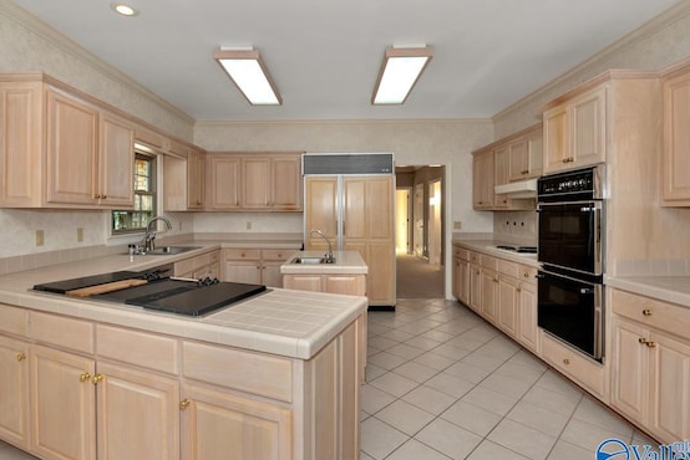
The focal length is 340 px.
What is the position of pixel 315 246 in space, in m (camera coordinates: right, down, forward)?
(-0.42, 0.23, 4.70)

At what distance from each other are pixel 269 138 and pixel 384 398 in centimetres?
395

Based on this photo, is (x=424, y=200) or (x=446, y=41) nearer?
(x=446, y=41)

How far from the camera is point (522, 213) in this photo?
443cm

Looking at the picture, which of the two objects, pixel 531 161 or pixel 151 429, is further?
pixel 531 161

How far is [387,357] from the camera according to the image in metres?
3.22

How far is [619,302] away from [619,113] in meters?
1.23

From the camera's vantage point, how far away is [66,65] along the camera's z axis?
263 cm

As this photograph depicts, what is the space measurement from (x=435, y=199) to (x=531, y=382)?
21.0 feet

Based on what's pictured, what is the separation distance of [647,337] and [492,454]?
3.73ft

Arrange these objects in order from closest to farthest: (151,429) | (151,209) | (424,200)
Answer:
(151,429)
(151,209)
(424,200)

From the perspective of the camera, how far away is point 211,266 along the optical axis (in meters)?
4.25

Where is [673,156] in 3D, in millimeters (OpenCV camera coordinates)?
(2060, -472, 2238)

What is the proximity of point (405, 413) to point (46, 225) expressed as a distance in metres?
3.01

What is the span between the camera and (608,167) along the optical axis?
7.68 feet

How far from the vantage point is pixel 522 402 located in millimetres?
2553

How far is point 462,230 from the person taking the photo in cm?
519

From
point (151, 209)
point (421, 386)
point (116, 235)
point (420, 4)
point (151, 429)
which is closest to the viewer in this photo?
point (151, 429)

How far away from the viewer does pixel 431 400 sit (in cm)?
252

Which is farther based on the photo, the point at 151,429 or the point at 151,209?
the point at 151,209

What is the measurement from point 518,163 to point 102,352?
4104 millimetres

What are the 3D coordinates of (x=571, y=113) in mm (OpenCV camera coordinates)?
(1713, -893, 2650)

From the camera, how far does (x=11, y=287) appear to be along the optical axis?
1.74 meters
